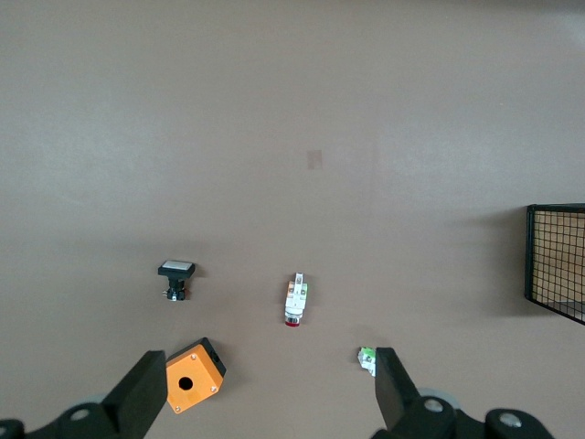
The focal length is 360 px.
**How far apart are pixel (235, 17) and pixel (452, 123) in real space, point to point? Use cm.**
38.1

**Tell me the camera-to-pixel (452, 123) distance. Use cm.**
56.2

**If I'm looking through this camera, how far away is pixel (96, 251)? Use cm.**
58.1

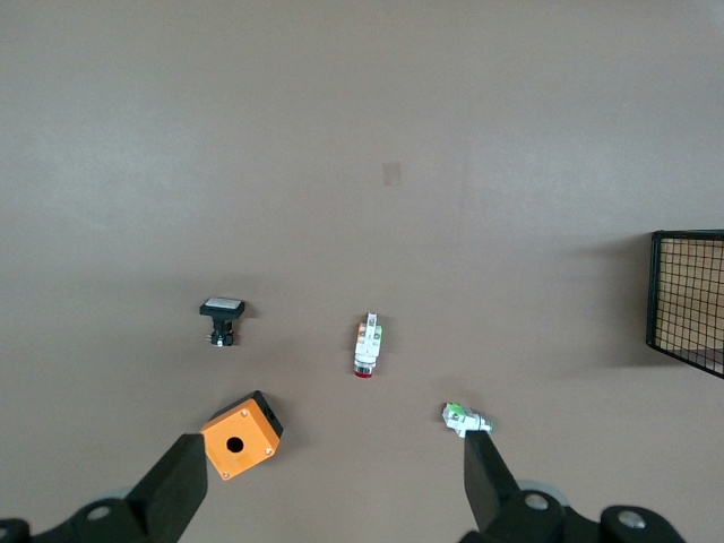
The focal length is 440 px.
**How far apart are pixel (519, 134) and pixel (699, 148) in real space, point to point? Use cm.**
23.6

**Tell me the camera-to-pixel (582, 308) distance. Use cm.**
59.1

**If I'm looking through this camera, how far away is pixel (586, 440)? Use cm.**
61.5

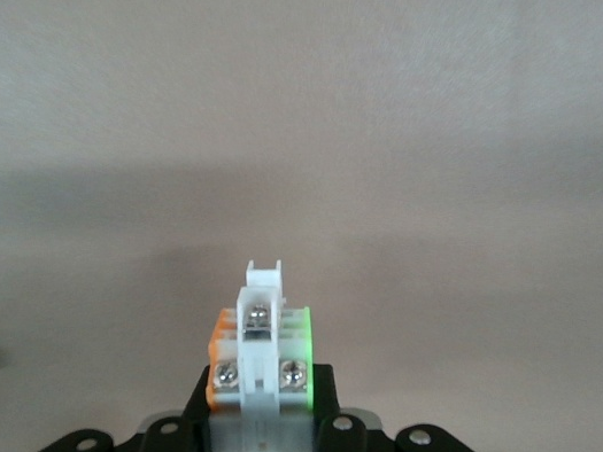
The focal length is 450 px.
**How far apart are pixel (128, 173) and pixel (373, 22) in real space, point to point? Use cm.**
13.2

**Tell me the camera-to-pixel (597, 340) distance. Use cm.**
23.6

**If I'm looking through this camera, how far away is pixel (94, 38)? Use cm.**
19.4

